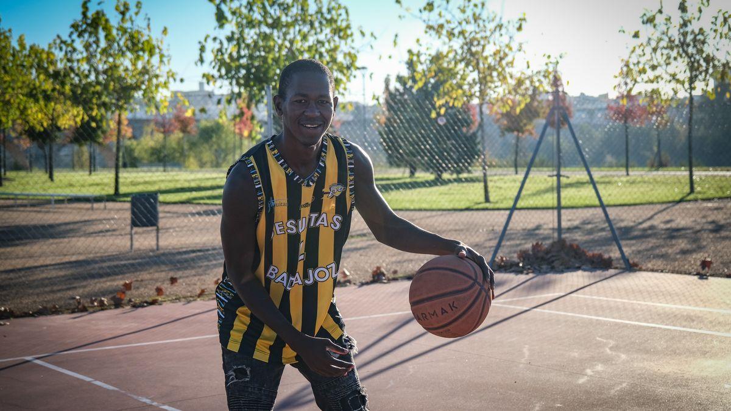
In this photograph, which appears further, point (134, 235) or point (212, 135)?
point (212, 135)

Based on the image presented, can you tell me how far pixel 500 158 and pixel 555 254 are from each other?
13.1m

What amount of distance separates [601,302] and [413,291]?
5.17 m

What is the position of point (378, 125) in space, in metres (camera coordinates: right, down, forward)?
(0.30, -1.82, 15.29)

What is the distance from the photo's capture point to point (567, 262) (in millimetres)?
10250

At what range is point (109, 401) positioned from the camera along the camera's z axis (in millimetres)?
4754

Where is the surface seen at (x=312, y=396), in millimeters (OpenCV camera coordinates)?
(-378, 1353, 4793)

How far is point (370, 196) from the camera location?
3150 millimetres

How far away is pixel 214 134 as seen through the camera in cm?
5688

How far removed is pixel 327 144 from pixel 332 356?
98 cm

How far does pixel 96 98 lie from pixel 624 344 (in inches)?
343

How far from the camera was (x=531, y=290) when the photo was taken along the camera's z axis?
28.2ft

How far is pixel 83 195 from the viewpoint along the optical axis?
1852 cm

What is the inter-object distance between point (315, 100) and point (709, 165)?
841 inches

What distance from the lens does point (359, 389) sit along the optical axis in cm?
287

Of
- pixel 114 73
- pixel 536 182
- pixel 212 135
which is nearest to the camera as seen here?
pixel 114 73

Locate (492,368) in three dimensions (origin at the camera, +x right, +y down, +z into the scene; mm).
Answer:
(998, 1278, 5309)

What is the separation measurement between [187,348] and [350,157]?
3.79 metres

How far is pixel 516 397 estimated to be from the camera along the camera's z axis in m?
4.61

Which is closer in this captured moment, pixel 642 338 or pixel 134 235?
pixel 642 338

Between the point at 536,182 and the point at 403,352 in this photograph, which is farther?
the point at 536,182

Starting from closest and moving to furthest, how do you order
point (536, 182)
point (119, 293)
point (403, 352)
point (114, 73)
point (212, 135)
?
point (403, 352) < point (119, 293) < point (114, 73) < point (536, 182) < point (212, 135)

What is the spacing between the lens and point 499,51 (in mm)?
18656
